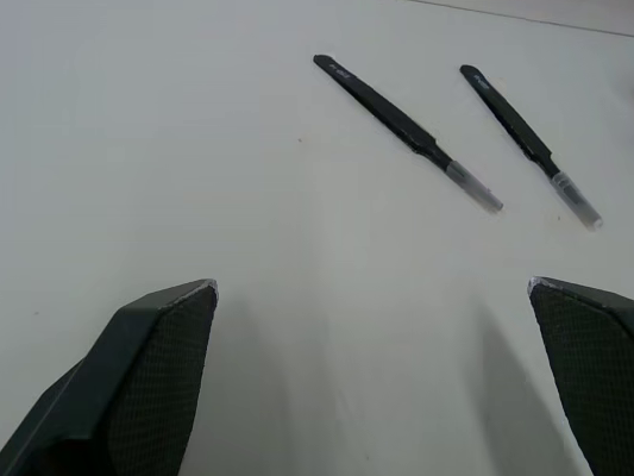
By my estimate, point (55,331) is 10 cm from the camera.
From the lens, point (525,386) is about 11 cm away.
Of point (472,292) and point (577,408), the lower depth value goes to point (577,408).
Along the camera's viewing axis, point (317,301) is 12 cm out.
Looking through the camera, point (311,232) is about 14 cm away.
